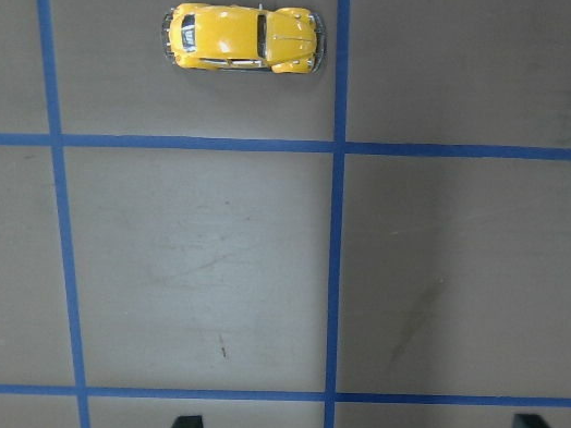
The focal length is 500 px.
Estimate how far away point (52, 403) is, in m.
0.496
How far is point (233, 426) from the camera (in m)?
0.503
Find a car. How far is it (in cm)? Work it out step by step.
Position in the image: (204, 36)
Edges: (242, 70), (244, 7)
Size in pixels = √((244 − 242)² + (70 − 7)²) = 63 px
True size ≈ 4.5 cm
Distance = focal length × true size ÷ size in pixels = 500 × 4.5 ÷ 63 = 35.7 cm
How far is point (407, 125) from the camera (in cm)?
43.0
